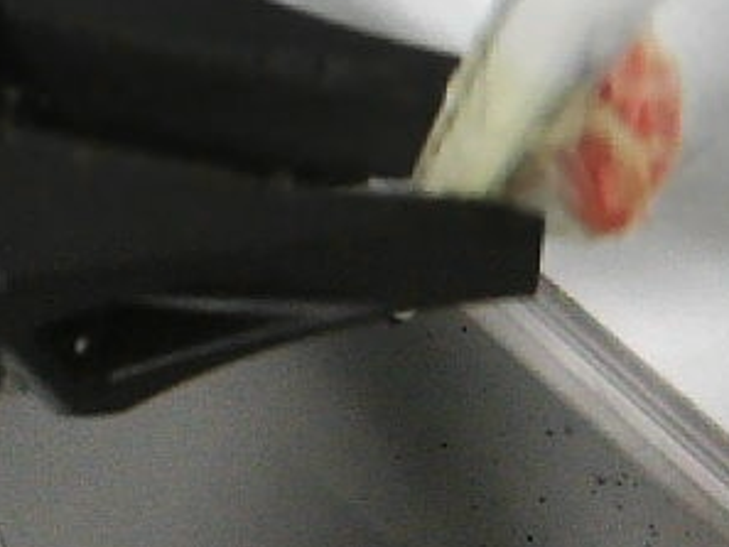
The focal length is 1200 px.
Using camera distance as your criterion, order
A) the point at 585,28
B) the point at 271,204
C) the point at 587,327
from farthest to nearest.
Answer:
the point at 587,327 → the point at 271,204 → the point at 585,28

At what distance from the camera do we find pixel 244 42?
0.524 ft

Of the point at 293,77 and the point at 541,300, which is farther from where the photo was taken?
the point at 541,300

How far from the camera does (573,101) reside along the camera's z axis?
14.0 cm

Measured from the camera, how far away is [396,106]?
0.535 ft

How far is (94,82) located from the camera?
0.525 ft

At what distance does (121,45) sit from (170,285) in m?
0.033

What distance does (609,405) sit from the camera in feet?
0.776

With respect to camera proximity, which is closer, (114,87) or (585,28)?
(585,28)

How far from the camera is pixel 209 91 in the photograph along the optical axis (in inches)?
6.32

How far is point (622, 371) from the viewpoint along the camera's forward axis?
235 millimetres

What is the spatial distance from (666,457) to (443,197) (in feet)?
0.334

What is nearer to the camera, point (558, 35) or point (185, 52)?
point (558, 35)

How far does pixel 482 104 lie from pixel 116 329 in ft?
0.185

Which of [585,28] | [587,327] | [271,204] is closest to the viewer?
[585,28]

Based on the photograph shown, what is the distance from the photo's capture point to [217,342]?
161 mm

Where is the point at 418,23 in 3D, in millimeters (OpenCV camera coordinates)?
(11, -52, 253)

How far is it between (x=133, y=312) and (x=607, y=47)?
7.1 centimetres

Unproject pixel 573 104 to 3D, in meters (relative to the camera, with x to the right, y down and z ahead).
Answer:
(0.024, -0.020, 0.140)

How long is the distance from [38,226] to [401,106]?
0.051 m

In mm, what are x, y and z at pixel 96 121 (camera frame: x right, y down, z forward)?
(-36, -20, 164)

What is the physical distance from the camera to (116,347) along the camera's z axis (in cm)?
16.0

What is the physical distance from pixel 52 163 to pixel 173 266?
1.9cm
